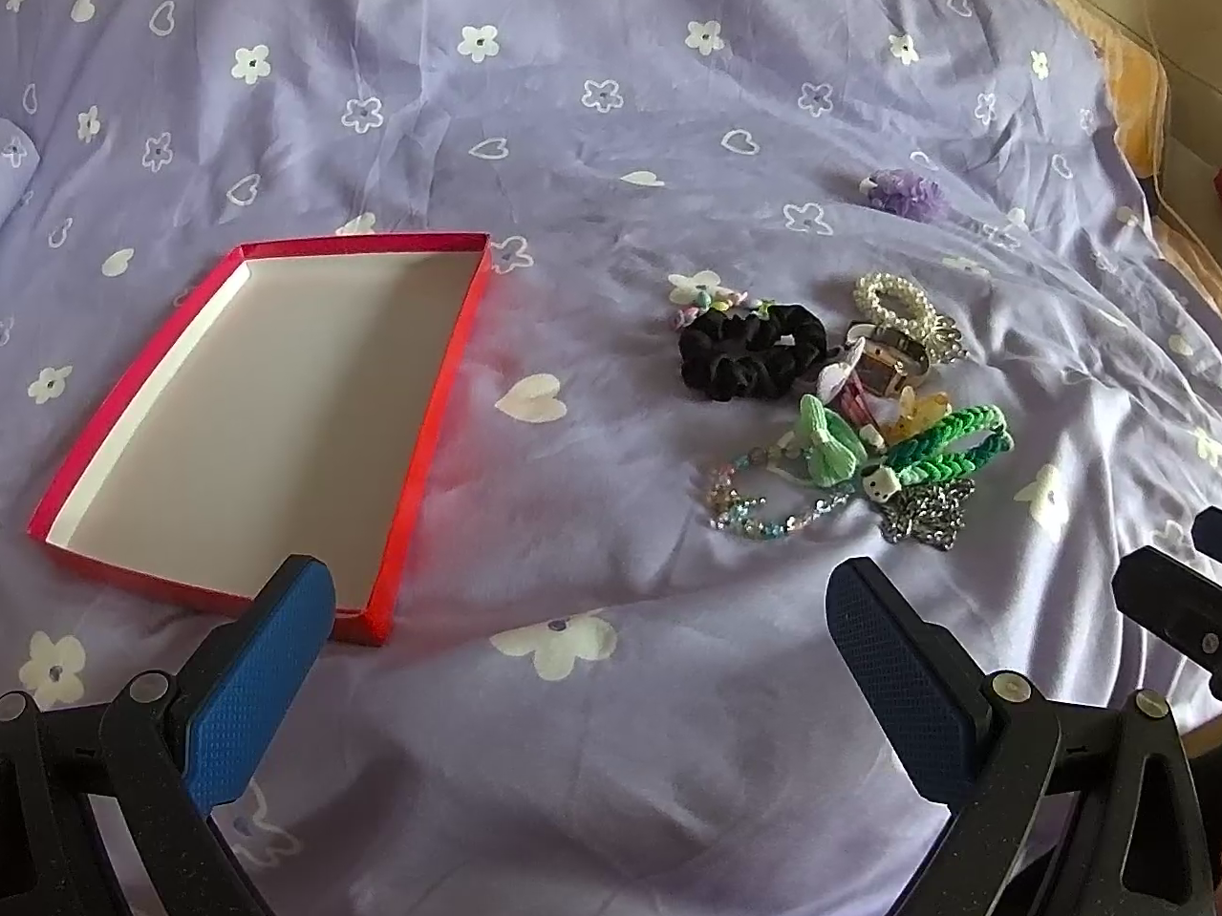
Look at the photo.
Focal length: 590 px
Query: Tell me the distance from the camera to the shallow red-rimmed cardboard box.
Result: 298 mm.
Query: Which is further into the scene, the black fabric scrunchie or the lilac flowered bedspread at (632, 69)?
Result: The lilac flowered bedspread.
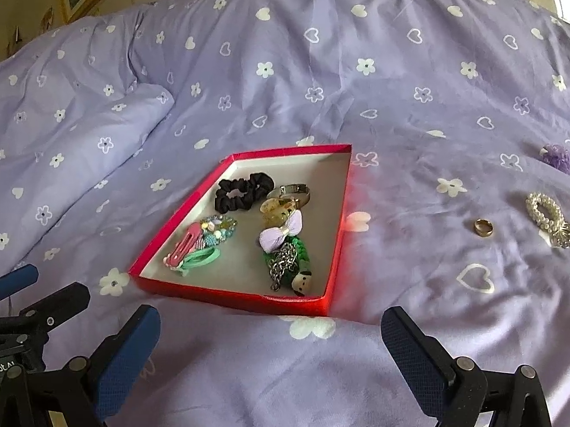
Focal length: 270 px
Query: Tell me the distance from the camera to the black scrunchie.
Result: 362 mm.
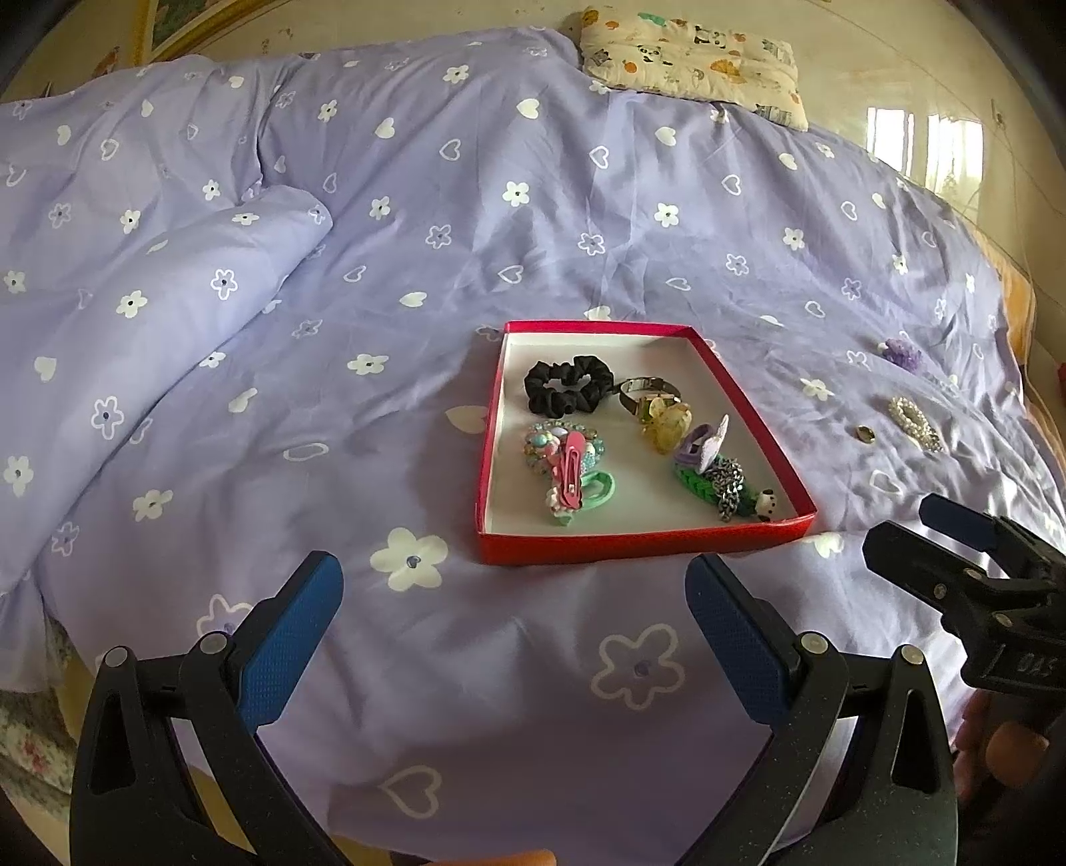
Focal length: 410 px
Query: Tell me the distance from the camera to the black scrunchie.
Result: 336 mm.
